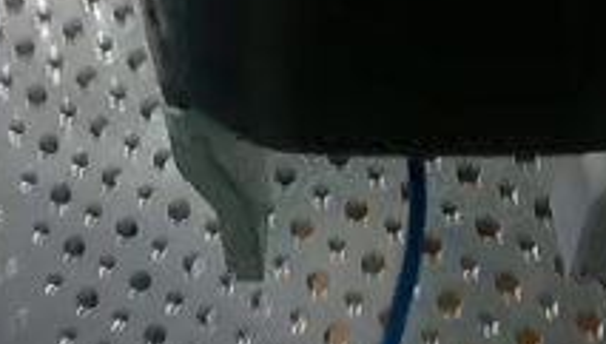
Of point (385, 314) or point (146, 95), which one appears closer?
point (385, 314)

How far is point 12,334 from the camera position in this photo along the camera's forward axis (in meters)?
0.309

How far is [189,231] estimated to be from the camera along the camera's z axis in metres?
0.304

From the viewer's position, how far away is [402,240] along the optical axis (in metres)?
0.287

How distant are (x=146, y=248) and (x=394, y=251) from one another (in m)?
0.087

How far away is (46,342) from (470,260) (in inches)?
5.92

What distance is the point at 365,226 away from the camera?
291 millimetres

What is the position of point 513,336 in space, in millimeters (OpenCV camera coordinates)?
(68, 53, 272)

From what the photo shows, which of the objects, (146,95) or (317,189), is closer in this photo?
(317,189)

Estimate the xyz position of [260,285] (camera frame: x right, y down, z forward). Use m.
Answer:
(-0.015, 0.039, 0.294)

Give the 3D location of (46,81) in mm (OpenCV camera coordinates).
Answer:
(-94, -33, 329)

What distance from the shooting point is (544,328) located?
0.271 metres

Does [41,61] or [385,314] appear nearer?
[385,314]

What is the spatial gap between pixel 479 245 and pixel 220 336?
0.093 m

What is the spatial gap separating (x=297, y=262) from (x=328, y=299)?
17mm

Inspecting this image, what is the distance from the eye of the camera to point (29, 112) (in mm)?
327

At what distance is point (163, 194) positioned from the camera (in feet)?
1.014

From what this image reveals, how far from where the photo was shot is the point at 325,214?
295mm

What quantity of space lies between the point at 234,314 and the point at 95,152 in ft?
0.261

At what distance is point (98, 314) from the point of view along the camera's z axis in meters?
0.304
